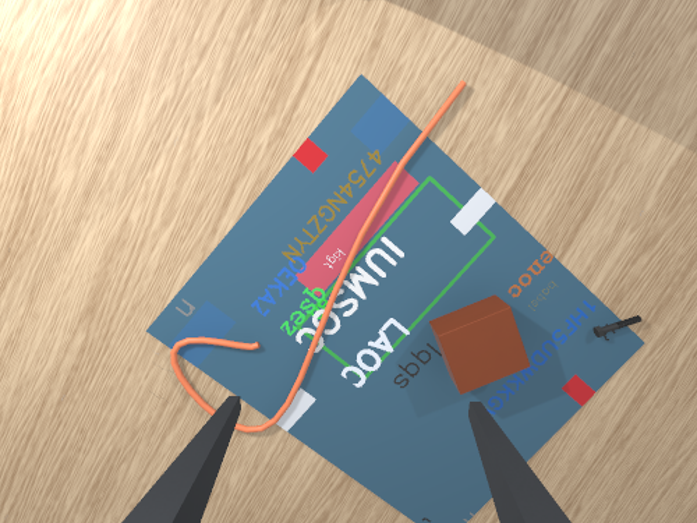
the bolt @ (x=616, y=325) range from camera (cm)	36.3
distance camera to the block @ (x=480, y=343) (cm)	33.3
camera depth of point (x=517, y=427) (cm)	39.0
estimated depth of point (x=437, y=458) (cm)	39.4
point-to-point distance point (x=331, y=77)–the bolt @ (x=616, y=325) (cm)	32.5
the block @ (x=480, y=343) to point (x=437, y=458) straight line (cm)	13.4
